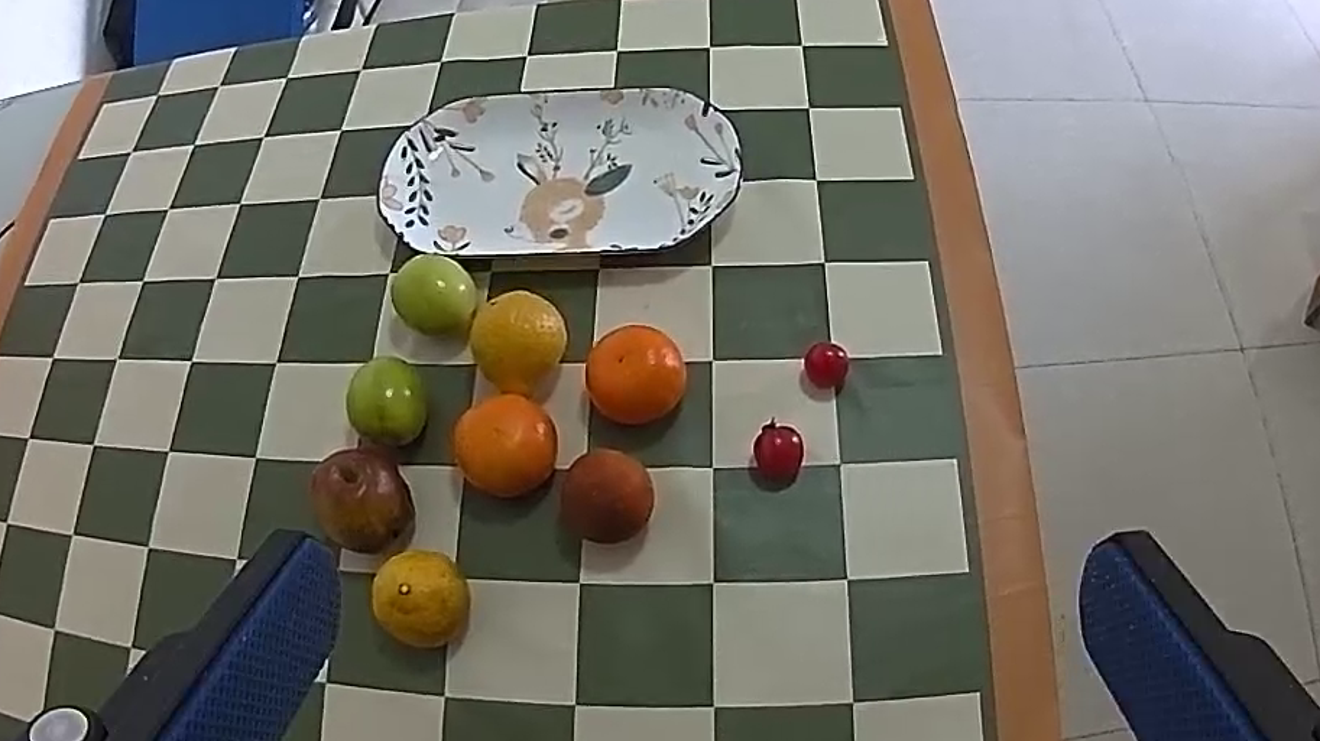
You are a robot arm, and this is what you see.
Question: how far is the small lemon at (414, 595) from the patterned oval plate at (542, 171) in real life
(in centimetres) No need to be exact. Digits only.
Answer: 34

Question: Next: overall length of the patterned oval plate. (in centimetres) No need to be exact. Digits only.
Answer: 28

Question: Which one is closer up, the patterned oval plate or the small lemon at (414, 595)?
Answer: small lemon

